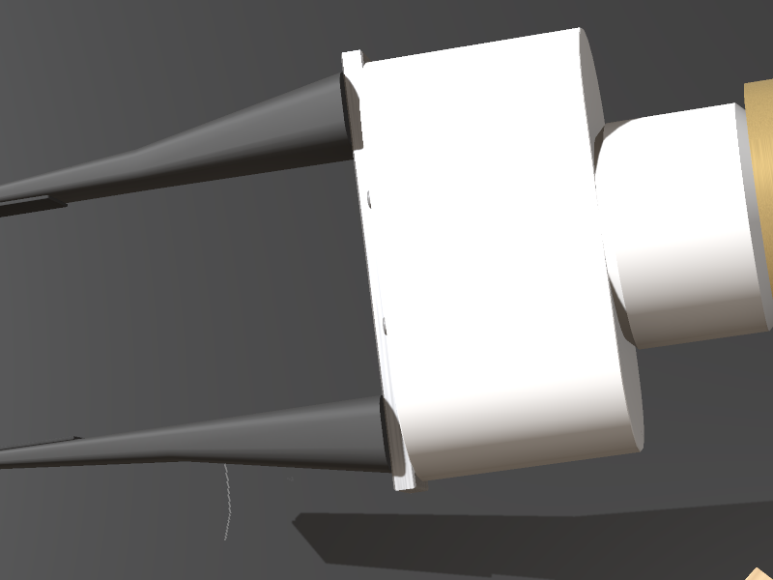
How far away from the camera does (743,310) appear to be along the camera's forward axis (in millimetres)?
674

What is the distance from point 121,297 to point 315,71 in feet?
0.351

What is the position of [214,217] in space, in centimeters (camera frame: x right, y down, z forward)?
(-5.8, -2.4, 88.0)

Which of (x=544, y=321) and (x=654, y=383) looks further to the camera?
(x=654, y=383)

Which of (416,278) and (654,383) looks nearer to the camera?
(416,278)

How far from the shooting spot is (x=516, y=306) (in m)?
0.677

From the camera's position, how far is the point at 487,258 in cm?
68.0

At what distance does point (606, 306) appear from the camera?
0.672m

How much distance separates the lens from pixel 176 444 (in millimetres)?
706

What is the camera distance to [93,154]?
0.884 m

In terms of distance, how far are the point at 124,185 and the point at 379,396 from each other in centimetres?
9.5

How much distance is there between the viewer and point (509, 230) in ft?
2.230

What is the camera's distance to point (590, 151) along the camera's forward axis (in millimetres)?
678

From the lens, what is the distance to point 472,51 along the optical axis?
69.7cm

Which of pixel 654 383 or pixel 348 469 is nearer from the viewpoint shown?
pixel 348 469

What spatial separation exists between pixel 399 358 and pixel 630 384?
62 millimetres

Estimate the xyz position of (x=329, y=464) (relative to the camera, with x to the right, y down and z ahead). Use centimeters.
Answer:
(-1.5, 4.6, 69.5)

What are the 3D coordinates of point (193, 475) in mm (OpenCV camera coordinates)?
(-62, 60, 847)

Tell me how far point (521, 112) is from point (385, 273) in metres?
0.055

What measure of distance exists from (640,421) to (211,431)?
0.377ft
